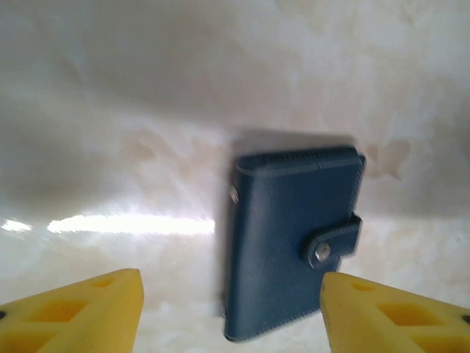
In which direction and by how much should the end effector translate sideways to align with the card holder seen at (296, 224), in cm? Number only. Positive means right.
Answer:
3.2
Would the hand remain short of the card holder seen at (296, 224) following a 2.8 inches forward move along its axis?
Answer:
No.
